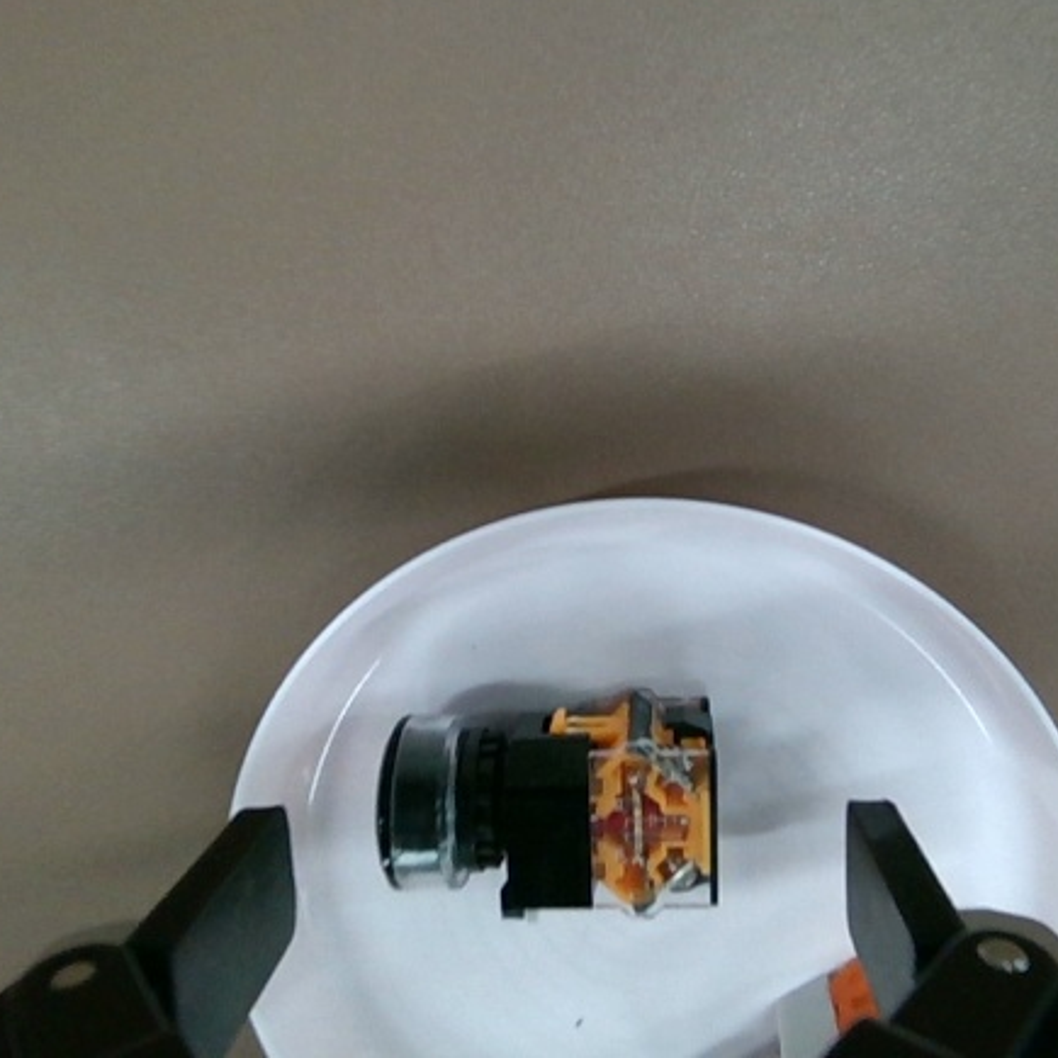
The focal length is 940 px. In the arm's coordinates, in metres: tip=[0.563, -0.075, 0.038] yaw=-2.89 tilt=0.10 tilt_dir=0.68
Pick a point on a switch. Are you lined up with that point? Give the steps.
Switch: at (553, 823)
Going straight down, the gripper lands at: (585, 759)
Offset right in the image ≈ -0.006 m
Offset up in the image ≈ -0.012 m
Image right, in the arm's axes = (cos(yaw), sin(yaw)) = (cos(-2.89), sin(-2.89)) = (-0.969, -0.249)
Image up, in the arm's axes = (-sin(yaw), cos(yaw)) = (0.249, -0.969)
Move = offset right × image right + offset up × image up = -0.006 × (-0.969, -0.249) + (-0.012) × (0.249, -0.969) = (0.003, 0.013) m
Target = tip + move = (0.563, -0.075) + (0.003, 0.013) = (0.566, -0.062) m
Length of the move = √(0.003² + 0.013²) = 0.013 m
Lined up (within 0.02 m)? 0.013 < 0.02, so yes
